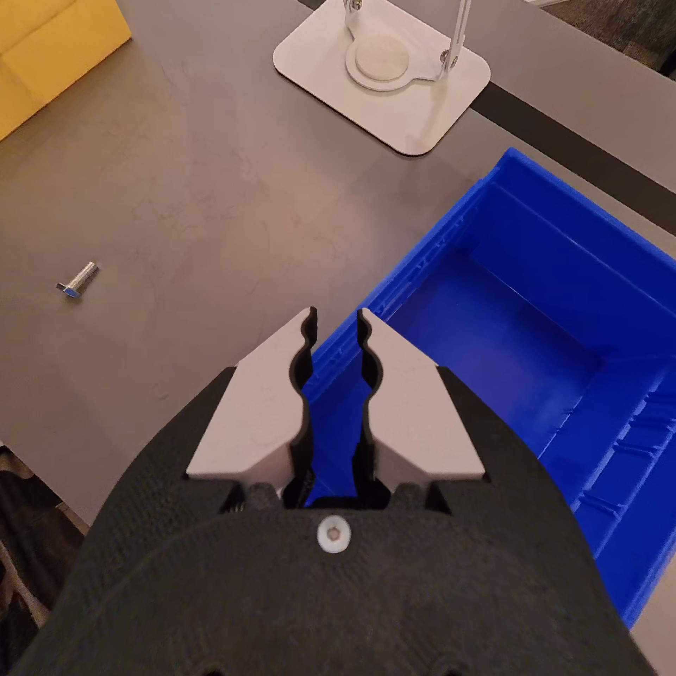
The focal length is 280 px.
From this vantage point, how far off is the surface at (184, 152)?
12.4 inches.

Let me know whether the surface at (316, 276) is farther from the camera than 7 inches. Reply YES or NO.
YES.

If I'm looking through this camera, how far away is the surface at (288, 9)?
14.1 inches.

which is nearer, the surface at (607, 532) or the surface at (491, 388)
The surface at (607, 532).

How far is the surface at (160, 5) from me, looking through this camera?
14.0 inches.

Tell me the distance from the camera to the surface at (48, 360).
10.6 inches.

